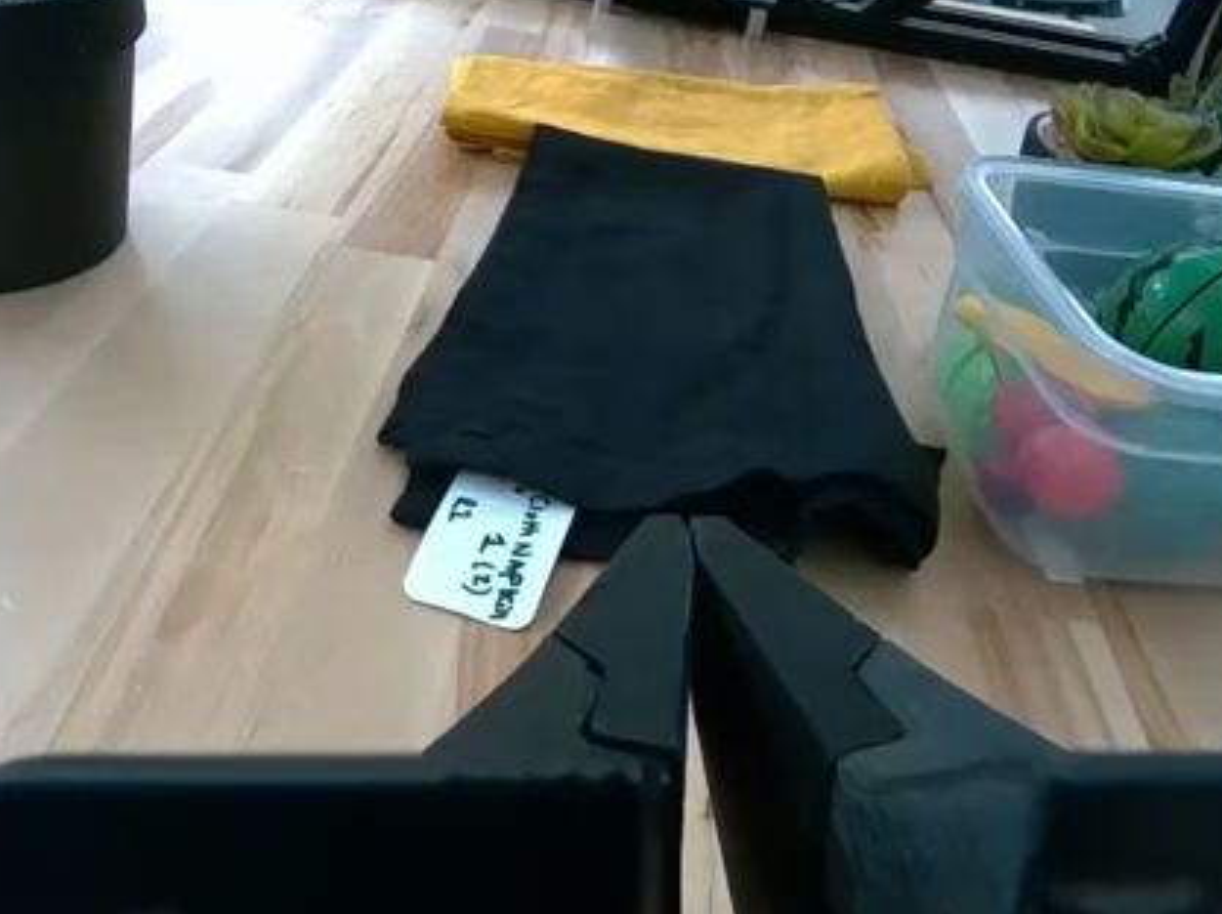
Input: To pick up the white tag, how wide is it across? (Unit: centimetres) Round it.
Output: 4 cm
Input: Which is nearer in depth, the black cloth or the white tag?
Output: The white tag
